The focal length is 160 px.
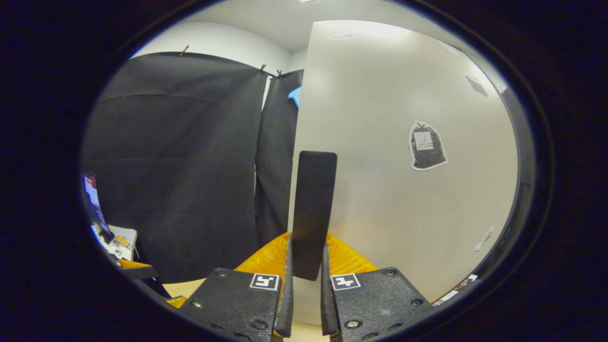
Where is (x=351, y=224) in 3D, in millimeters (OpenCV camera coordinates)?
(49, 60, 149)

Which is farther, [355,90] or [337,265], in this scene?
[355,90]

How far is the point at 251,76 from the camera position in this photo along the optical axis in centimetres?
69.0

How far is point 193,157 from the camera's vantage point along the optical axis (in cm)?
60.5

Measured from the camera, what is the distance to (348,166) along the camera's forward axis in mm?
154

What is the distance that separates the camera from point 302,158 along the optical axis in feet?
0.389

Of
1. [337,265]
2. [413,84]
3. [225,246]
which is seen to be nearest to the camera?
[337,265]

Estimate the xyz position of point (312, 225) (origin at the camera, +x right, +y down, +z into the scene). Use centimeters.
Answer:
(0.6, 4.7, 11.7)

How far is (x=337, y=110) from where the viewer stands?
0.524 ft

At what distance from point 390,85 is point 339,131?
0.093 m

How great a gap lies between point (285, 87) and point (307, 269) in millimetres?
870

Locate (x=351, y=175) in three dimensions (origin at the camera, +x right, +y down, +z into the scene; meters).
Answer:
(0.048, 0.001, 0.153)

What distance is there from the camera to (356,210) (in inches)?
5.81

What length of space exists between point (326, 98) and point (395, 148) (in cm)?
10.8

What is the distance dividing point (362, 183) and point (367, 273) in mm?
102

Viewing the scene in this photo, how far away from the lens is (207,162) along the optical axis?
63.6 cm

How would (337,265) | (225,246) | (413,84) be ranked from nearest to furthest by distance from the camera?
(337,265) → (413,84) → (225,246)

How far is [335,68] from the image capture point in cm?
15.8

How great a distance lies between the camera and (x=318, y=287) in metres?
0.147

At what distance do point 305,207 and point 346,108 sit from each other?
130 millimetres

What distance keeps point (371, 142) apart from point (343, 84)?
0.307 ft

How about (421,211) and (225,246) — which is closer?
(421,211)

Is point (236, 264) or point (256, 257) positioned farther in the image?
point (236, 264)
